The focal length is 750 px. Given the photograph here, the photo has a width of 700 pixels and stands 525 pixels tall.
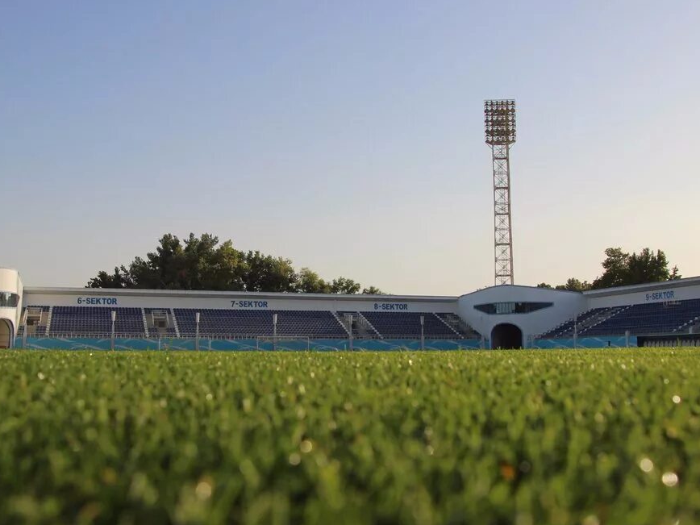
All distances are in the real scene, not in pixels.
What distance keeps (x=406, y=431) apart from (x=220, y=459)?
765 mm

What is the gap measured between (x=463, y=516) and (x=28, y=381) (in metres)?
3.66

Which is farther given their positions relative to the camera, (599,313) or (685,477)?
(599,313)

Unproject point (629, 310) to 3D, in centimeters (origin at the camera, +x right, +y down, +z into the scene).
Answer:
(1855, 322, 4998)

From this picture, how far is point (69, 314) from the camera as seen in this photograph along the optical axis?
159 ft

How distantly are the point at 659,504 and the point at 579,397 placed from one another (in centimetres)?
203

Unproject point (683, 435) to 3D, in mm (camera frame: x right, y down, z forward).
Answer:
(1212, 628, 2746)

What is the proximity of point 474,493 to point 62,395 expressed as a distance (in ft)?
8.29

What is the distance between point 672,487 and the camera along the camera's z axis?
205cm

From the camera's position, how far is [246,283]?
76807 mm

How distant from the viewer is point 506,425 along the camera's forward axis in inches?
115

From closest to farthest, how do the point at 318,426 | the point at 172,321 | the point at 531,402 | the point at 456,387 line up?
the point at 318,426, the point at 531,402, the point at 456,387, the point at 172,321

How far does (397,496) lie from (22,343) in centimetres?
4686

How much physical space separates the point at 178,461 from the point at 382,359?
691cm

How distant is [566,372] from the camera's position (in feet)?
19.6

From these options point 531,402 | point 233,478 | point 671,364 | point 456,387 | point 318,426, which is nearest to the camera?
point 233,478

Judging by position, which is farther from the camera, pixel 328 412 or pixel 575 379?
pixel 575 379

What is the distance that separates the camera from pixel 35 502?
5.98 feet

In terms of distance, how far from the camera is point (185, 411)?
319 centimetres

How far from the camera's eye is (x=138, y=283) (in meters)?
73.9

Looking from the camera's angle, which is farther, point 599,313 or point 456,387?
point 599,313

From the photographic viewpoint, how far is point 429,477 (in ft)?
6.78

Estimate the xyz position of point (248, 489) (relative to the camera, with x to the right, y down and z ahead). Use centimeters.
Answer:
(-26, 58, 190)
